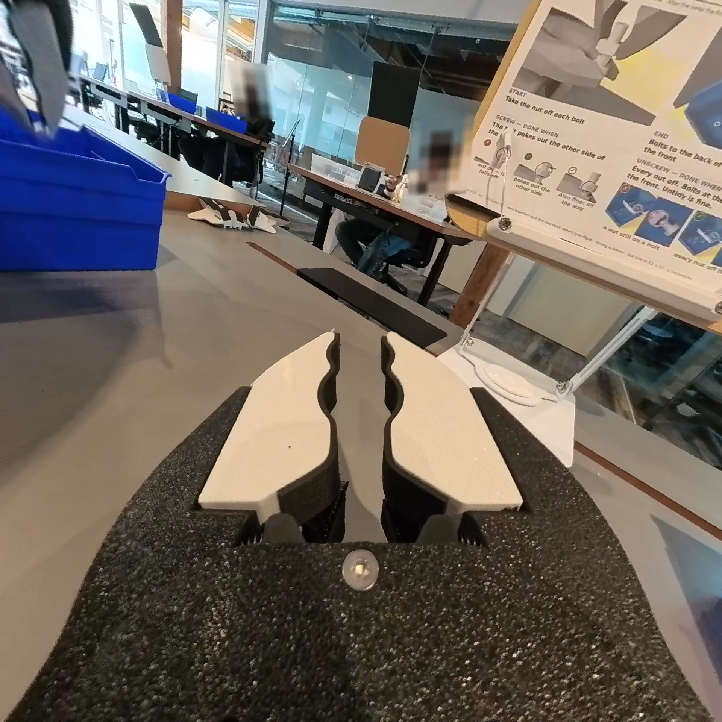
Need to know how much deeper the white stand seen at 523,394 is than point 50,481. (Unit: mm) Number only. 219
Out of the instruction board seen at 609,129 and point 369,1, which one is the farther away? point 369,1
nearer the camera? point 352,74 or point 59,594 point 59,594
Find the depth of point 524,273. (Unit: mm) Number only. 3278
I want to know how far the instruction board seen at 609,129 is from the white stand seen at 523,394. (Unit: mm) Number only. 267
